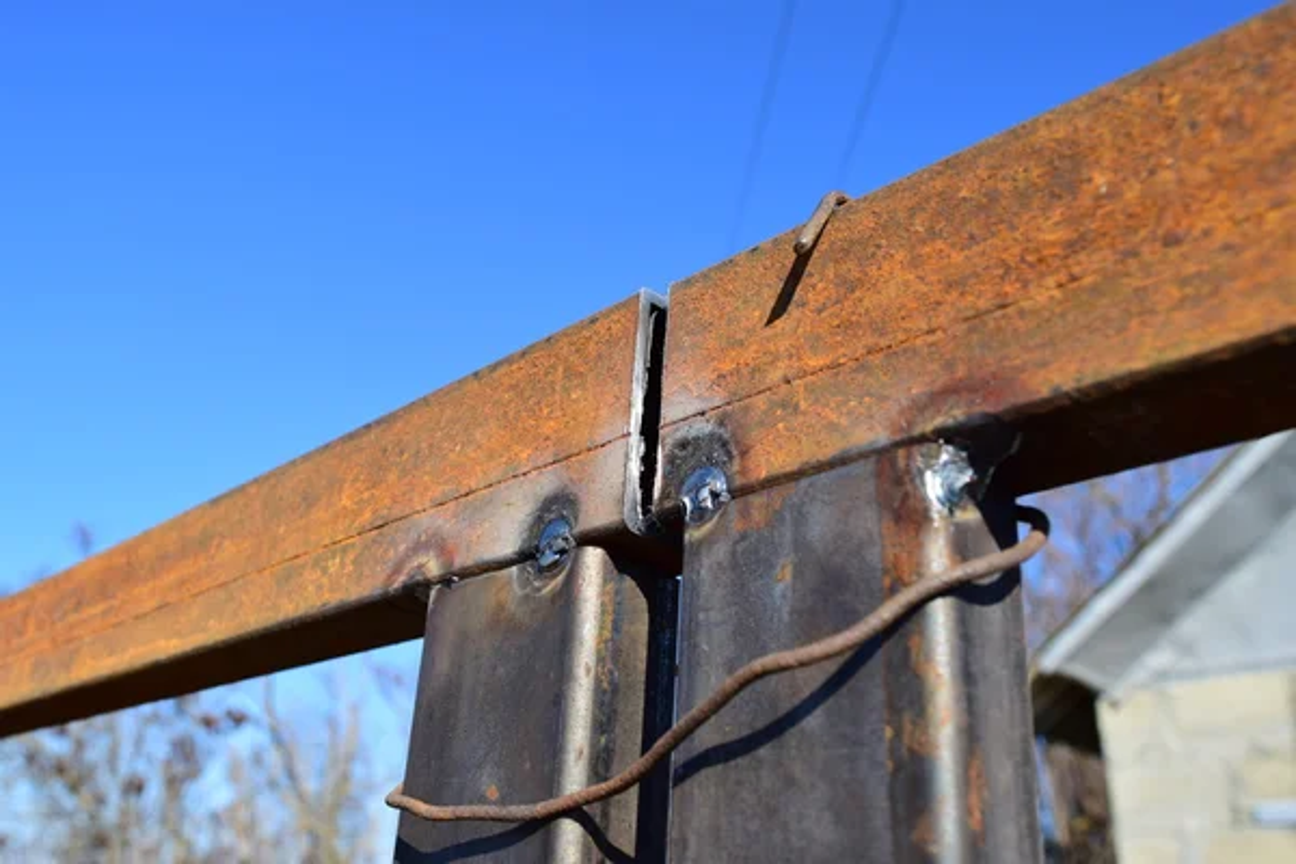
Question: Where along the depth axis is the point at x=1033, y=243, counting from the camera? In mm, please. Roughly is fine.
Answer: Around 352 mm.

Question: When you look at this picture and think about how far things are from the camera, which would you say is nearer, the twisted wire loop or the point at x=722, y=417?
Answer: The twisted wire loop, I think.

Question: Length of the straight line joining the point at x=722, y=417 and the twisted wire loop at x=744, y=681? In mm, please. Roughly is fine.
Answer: Straight line: 73 mm.

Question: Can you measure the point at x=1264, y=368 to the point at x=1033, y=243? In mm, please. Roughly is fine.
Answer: ~52 mm

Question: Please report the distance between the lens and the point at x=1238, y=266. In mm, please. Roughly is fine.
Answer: 320 mm.

